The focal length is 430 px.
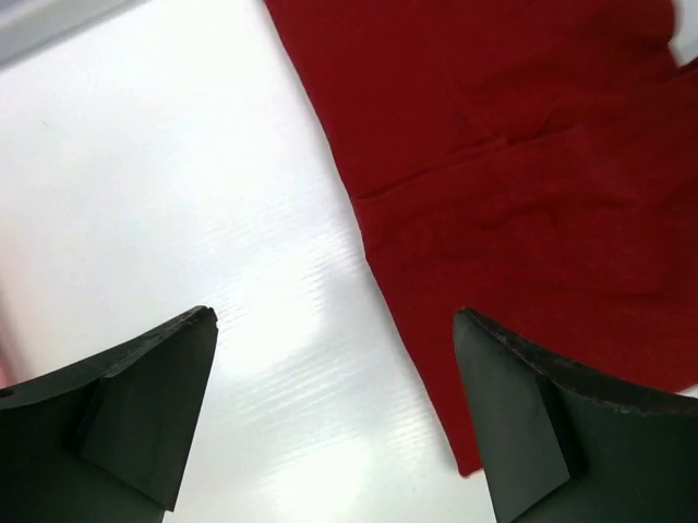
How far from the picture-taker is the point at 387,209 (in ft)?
0.919

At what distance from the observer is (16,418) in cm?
6.1

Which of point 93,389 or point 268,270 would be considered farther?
point 268,270

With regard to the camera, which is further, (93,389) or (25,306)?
(25,306)

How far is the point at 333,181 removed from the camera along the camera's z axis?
0.293m

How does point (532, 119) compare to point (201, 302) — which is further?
point (201, 302)

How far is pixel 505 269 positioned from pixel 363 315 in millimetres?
98

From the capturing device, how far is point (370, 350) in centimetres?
29.2

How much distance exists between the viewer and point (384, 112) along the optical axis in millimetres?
280

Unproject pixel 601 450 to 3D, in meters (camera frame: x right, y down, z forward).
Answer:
(0.037, 0.027, 0.063)

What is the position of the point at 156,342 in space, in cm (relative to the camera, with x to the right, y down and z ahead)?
(-4.9, 1.9, 10.7)

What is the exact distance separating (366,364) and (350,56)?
0.207 metres

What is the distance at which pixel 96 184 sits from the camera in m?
0.303

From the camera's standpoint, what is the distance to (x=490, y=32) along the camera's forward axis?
0.274 meters

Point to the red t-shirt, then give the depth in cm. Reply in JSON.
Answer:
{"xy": [524, 163], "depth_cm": 27.2}

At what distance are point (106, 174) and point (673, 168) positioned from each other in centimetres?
38.0

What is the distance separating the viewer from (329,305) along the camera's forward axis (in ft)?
0.962

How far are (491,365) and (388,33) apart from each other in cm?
24.7
